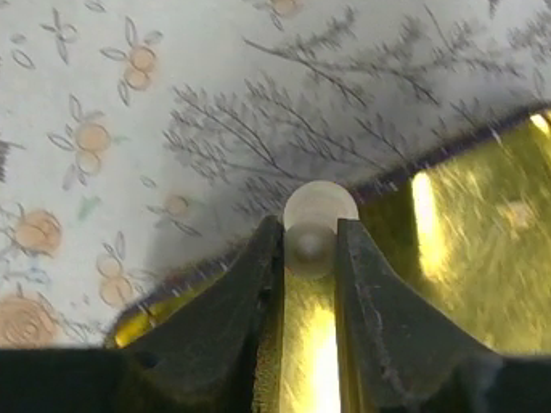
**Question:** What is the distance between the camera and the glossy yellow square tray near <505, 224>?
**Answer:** 25.5 centimetres

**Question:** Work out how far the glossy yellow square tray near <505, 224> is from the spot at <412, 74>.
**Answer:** 6.6 centimetres

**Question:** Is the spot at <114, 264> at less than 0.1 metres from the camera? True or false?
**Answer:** false

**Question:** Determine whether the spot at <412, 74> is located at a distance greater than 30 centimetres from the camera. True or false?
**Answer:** false

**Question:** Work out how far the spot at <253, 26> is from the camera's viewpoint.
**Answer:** 26.2 centimetres

